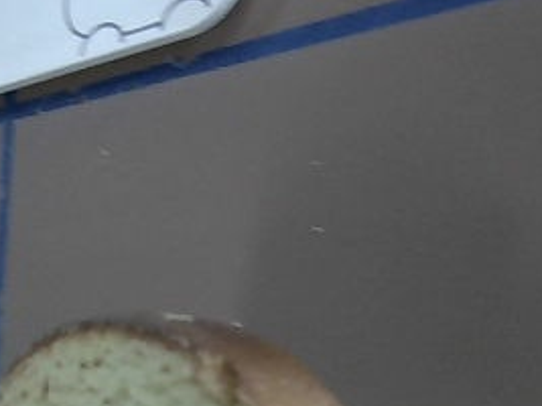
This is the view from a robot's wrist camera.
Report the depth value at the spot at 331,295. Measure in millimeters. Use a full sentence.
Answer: The spot at 331,295 lies at roughly 370 mm from the camera.
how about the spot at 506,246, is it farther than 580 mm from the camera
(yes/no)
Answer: no
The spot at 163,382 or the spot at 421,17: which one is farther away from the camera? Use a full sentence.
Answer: For the spot at 163,382 versus the spot at 421,17, the deeper object is the spot at 421,17.
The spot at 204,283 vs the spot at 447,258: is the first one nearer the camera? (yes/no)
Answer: no
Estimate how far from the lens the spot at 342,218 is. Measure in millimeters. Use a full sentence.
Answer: From where the picture was taken, the spot at 342,218 is about 374 mm away.
